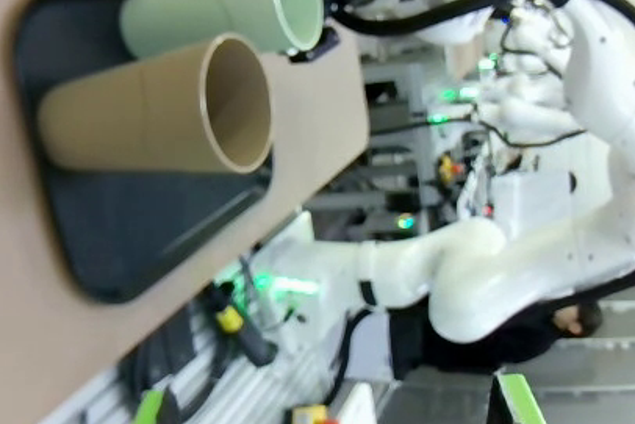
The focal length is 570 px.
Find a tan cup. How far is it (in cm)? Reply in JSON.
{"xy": [185, 111], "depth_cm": 31.5}
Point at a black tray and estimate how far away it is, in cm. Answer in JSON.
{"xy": [129, 226], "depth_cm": 48.0}
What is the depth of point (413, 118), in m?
2.23
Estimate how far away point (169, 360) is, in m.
0.73
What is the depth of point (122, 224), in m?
0.47
